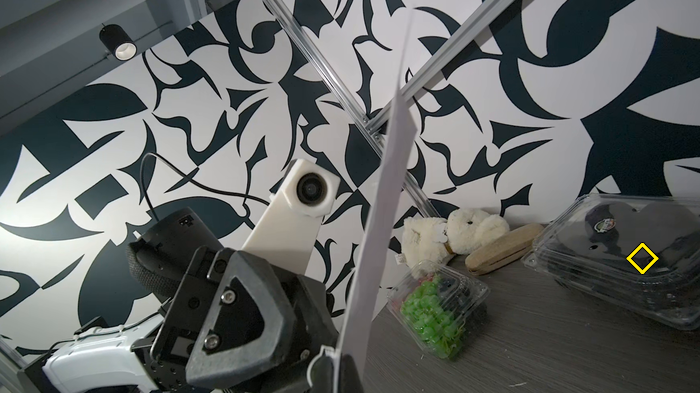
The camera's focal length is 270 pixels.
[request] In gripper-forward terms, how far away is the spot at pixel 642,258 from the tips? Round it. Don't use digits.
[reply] nineteen centimetres
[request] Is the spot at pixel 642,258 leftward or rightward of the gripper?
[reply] right
